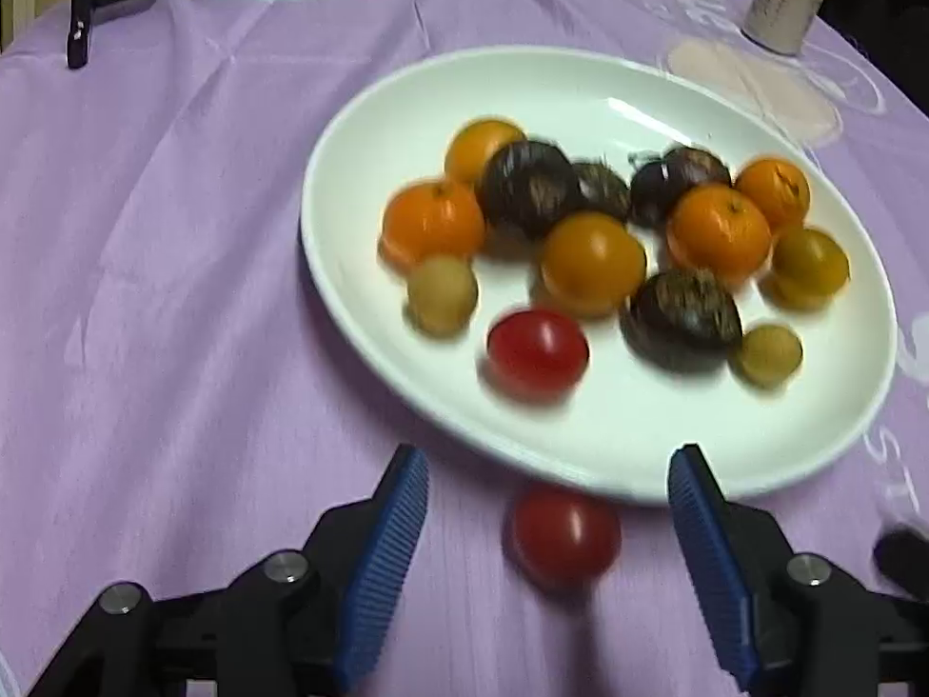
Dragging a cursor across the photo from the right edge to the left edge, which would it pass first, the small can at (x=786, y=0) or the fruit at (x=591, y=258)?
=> The small can
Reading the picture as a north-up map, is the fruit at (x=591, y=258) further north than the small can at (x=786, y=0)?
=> No
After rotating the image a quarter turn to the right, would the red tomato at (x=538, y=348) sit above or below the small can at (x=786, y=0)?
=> Above
